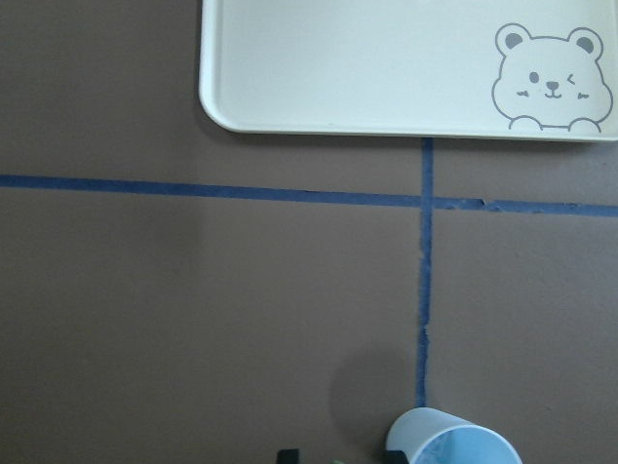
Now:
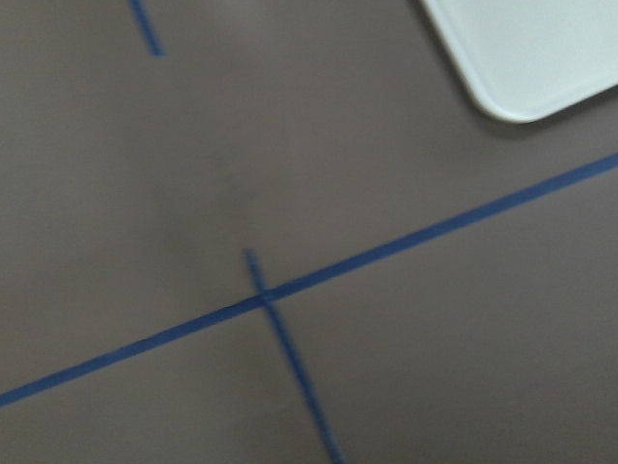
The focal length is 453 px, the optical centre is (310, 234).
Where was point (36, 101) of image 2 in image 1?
out of view
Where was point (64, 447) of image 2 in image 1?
out of view
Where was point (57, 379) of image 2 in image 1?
out of view
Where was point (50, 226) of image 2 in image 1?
out of view
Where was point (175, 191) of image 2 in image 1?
out of view
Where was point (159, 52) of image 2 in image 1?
out of view
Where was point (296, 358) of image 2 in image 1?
out of view
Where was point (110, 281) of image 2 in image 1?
out of view
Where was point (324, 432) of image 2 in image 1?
out of view
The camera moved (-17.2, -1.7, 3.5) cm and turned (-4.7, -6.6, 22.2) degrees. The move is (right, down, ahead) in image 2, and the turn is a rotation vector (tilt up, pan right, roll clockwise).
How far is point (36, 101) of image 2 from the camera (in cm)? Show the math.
Same point in image 1: out of view, so can't triangulate
Depth ≈ 36.0 cm
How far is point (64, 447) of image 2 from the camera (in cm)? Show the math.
Same point in image 1: out of view, so can't triangulate
Depth ≈ 35.0 cm
